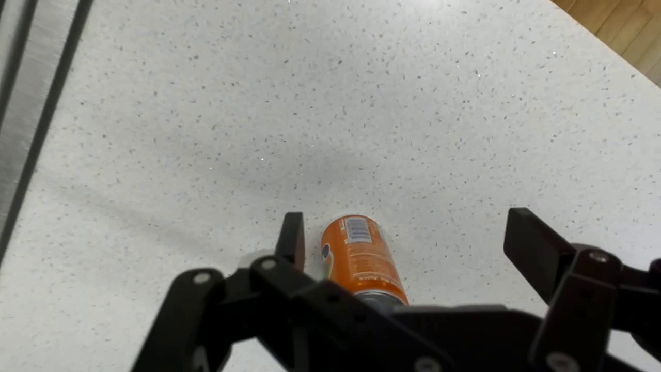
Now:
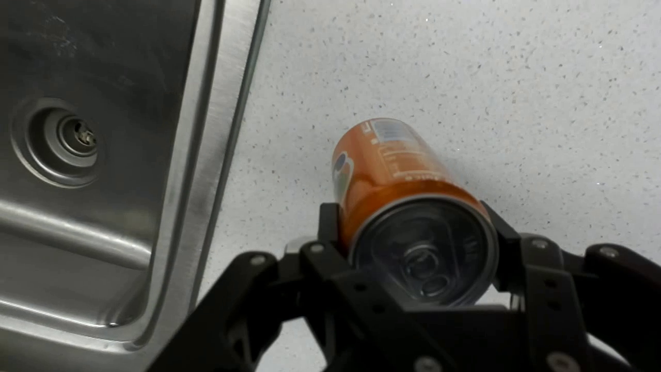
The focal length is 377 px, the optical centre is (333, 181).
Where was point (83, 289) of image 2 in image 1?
out of view
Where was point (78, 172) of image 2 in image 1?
out of view
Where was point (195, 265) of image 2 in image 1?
[0, 232]
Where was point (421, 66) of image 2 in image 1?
[278, 49]
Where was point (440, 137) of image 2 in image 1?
[295, 129]
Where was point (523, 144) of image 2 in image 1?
[378, 151]
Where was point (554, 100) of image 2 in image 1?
[410, 111]
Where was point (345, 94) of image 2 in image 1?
[193, 63]
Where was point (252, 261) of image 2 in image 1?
on the gripper
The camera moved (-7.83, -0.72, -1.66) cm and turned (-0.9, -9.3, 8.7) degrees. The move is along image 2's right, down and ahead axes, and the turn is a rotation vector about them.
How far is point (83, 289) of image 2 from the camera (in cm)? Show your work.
Same point in image 1: out of view, so can't triangulate
Depth by eye ~ 44.7 cm
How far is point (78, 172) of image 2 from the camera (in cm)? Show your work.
Same point in image 1: out of view, so can't triangulate
Depth by eye ~ 49.1 cm
